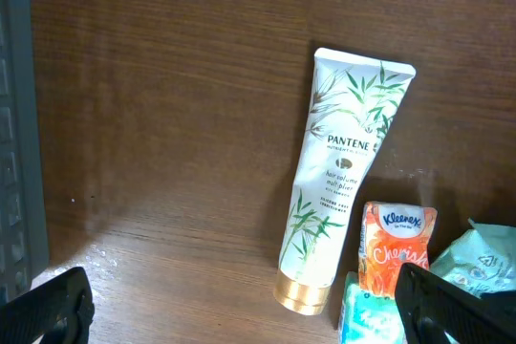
Prompt: vector from the fingertips to the green packet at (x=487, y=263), camera axes (x forward, y left, z up), in mm?
Response: (154, -198, -40)

Prompt: Assuming the axes x forward, y left, z up, what is the location of the Pantene tube in mm relative to the camera?
Response: (234, -87, 67)

